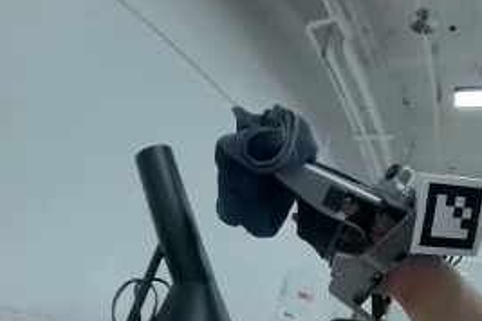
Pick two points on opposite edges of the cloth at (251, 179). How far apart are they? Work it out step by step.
Actual span ≈ 12.3 cm
Edge pixels: (231, 223), (285, 109)
Apparent span = √((285 − 231)² + (223 − 109)²) = 126 px
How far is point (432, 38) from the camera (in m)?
2.033
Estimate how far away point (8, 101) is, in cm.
81.6
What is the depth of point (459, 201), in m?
0.178
